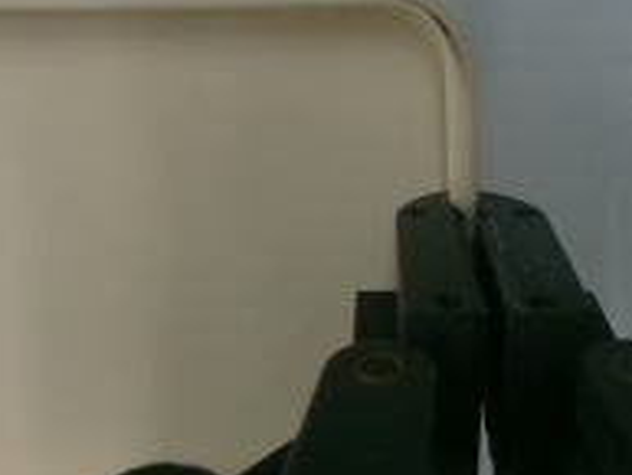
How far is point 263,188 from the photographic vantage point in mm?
130

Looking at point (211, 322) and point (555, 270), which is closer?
point (555, 270)

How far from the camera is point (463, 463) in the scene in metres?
0.08

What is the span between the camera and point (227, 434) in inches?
5.64

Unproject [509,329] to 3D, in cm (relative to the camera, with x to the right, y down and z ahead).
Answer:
(2.1, 1.0, 7.6)

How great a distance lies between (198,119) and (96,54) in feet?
0.07

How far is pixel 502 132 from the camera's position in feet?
0.54

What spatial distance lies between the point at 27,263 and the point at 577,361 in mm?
106

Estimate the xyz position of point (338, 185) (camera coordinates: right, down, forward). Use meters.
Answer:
(0.004, -0.009, 0.128)

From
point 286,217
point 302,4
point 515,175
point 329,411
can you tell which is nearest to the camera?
point 329,411

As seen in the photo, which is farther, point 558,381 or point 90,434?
point 90,434

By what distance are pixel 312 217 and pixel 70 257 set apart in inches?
1.83

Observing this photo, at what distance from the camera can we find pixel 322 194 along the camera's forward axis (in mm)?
129

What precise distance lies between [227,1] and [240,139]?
1.04 inches

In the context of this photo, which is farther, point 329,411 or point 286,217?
point 286,217

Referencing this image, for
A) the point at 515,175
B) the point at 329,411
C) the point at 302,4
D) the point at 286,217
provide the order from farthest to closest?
1. the point at 515,175
2. the point at 286,217
3. the point at 302,4
4. the point at 329,411

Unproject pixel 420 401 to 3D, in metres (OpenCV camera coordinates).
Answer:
(0.010, 0.015, 0.067)

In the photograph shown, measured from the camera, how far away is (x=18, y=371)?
14.7 centimetres

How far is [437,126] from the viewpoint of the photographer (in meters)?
0.12

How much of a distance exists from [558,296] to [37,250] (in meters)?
0.10

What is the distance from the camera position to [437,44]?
11.1 centimetres

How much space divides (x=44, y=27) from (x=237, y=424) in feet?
0.27

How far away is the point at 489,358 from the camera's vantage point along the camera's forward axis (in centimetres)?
8.1
